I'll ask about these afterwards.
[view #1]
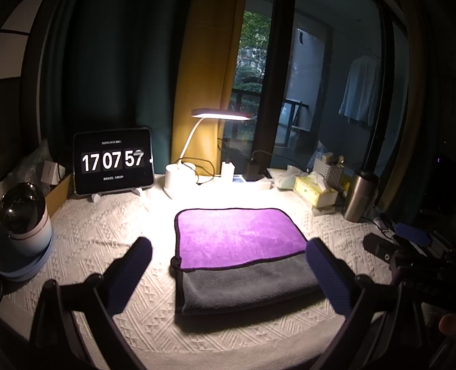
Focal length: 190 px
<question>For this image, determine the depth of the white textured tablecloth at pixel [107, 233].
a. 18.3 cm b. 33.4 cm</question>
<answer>b</answer>
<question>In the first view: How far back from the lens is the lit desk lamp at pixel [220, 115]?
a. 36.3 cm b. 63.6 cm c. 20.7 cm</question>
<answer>a</answer>
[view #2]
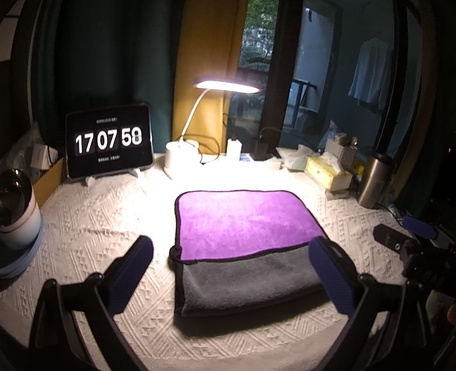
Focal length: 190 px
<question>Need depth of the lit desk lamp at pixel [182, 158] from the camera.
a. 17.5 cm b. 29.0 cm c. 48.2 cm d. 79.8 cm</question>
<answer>c</answer>
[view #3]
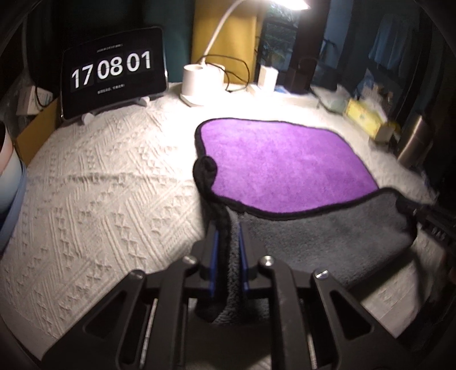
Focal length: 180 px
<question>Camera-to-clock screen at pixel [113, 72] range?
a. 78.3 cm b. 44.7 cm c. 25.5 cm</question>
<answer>c</answer>
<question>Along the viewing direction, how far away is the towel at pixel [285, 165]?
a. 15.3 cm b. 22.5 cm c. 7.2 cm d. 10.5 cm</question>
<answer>b</answer>
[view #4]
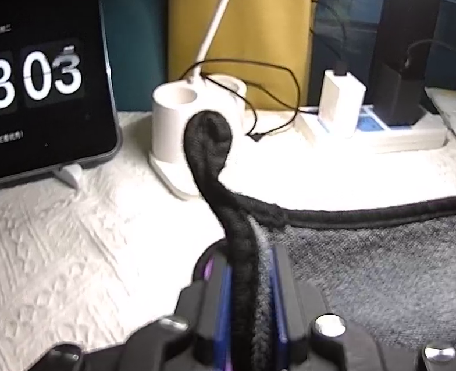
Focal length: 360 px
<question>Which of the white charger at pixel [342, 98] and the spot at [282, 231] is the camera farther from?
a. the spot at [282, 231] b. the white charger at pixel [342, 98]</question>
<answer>b</answer>
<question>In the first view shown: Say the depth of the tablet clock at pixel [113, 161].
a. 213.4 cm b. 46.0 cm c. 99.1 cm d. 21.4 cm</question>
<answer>b</answer>
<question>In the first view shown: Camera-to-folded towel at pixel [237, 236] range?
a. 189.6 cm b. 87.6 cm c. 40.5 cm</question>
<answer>c</answer>
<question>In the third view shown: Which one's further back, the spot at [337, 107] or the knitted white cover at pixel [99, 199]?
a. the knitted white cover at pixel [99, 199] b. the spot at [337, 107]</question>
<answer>b</answer>
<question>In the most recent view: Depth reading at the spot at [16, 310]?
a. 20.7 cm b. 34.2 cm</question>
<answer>a</answer>
